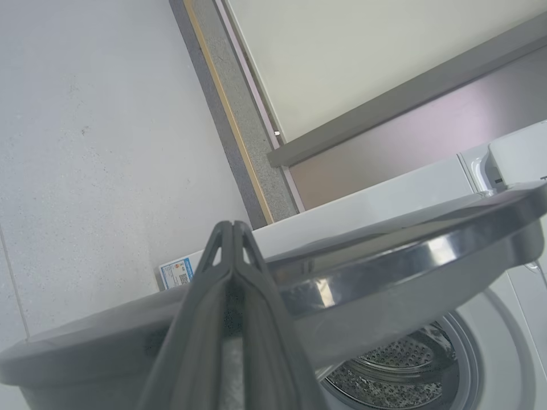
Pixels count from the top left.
The distance of the surface at (484,367) from the surface at (432,176) is about 313 millimetres.
From the viewpoint of this photo, the surface at (484,367) is 466 millimetres away.
The image puts the surface at (432,176) at a depth of 462 millimetres.
In this image, the depth of the surface at (4,320) is roughly 453 millimetres.
From the look of it, the surface at (41,54) is 691 millimetres from the camera.
The distance between the camera and the surface at (297,226) comes out to 533 millimetres.
The straight-line distance between the surface at (8,224) and the surface at (4,320) is 189 millimetres.
